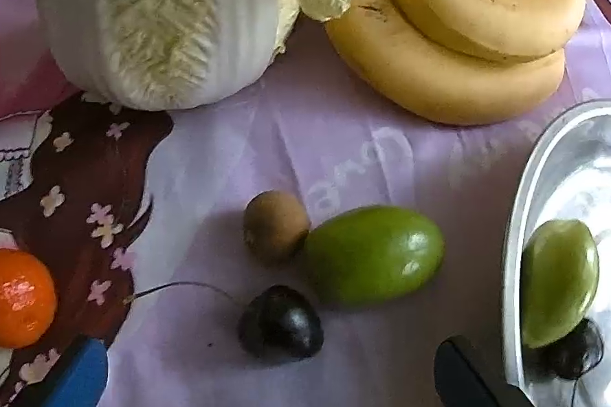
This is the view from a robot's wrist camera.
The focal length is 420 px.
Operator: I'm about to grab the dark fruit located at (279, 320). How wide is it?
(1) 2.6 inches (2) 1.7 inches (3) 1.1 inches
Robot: 3
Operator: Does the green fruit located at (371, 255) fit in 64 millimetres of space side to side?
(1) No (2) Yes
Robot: 2
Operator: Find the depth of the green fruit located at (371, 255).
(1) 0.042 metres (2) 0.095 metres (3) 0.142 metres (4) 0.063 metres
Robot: 3
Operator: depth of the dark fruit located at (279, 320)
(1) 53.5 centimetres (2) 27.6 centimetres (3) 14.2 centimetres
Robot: 3
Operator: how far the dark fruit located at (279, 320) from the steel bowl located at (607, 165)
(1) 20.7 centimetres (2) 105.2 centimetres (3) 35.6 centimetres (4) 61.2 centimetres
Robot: 1
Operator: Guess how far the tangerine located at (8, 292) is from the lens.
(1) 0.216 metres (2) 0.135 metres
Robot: 2
